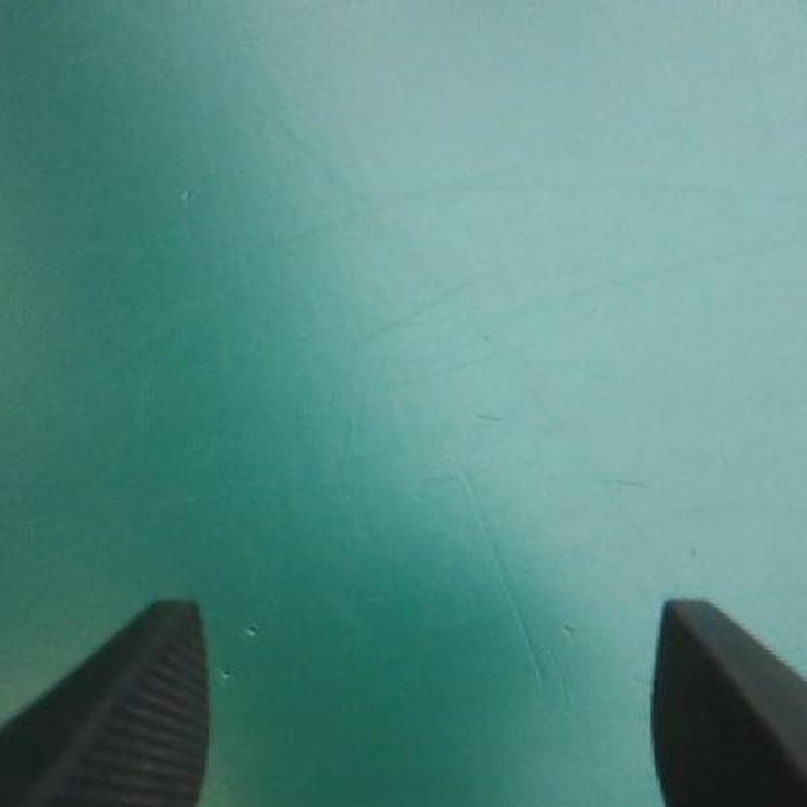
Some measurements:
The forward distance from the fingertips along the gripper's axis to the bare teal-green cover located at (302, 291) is 7 inches.
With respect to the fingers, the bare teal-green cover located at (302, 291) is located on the left.
